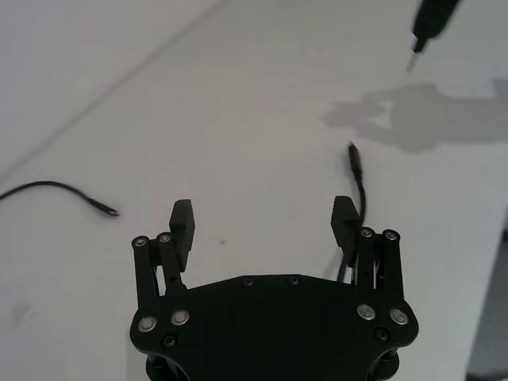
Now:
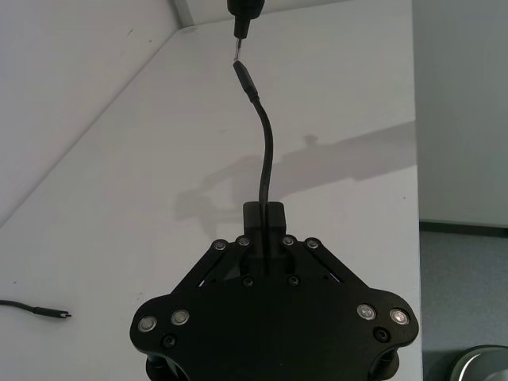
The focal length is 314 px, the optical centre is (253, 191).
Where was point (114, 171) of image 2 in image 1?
[182, 93]
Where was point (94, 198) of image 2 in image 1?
[159, 114]
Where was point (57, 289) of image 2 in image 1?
[112, 188]
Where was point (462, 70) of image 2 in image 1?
out of view
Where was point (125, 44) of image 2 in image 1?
out of view
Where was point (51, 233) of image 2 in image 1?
[115, 139]
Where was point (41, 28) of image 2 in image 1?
out of view
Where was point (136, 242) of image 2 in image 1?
[189, 159]
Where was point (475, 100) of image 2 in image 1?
out of view
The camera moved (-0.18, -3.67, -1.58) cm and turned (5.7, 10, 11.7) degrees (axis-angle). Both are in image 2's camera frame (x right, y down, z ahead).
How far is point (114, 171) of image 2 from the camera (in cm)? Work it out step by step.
Same point in image 1: (182, 93)
Lens distortion: small
With the camera's turn undone = (182, 93) rotated by (-5.7, -10, -11.7) degrees = (108, 144)
Disparity in y = 144 - 171 = -27 px
Pixels from centre = 144 - 191 = -47 px
Depth = (focal length * move down - pixels from centre * move ahead) / disparity = (314 * (-3.67) - (-47) * (-1.58)) / (-27) = (-1152.38 - 74.26) / (-27) = -1226.64 / (-27) = 45.4 cm
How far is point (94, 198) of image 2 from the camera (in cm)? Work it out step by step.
Same point in image 1: (159, 114)
Lens distortion: small
With the camera's turn undone = (159, 114) rotated by (-5.7, -10, -11.7) degrees = (86, 169)
Disparity in y = 169 - 198 = -29 px
Pixels from centre = 169 - 191 = -22 px
Depth = (focal length * move down - pixels from centre * move ahead) / disparity = (314 * (-3.67) - (-22) * (-1.58)) / (-29) = (-1152.38 - 34.76) / (-29) = -1187.14 / (-29) = 40.9 cm
